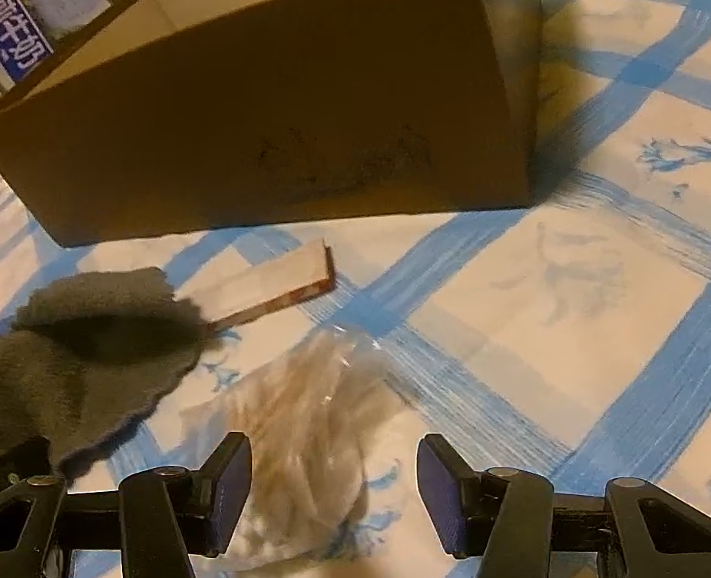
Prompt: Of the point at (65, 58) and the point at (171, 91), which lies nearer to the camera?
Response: It's the point at (171, 91).

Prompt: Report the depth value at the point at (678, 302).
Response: 0.185 m, roughly.

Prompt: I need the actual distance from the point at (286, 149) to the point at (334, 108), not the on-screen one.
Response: ~0.037 m

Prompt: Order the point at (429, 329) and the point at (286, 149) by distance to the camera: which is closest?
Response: Should be the point at (429, 329).

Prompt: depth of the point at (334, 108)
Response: Maybe 0.236 m.

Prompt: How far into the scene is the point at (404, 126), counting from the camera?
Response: It's 0.234 m away.

